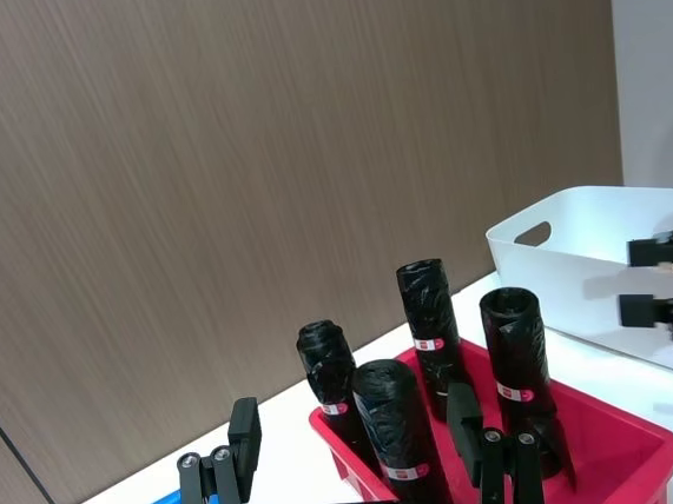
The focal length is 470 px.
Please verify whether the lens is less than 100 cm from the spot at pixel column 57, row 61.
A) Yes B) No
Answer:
A)
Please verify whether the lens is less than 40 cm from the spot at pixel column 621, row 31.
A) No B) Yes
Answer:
A)
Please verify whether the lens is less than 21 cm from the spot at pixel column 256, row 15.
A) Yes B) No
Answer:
B)
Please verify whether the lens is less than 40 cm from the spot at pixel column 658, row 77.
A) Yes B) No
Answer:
B)
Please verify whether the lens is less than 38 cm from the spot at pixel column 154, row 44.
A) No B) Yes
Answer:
A)
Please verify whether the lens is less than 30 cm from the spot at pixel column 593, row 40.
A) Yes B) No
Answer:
B)
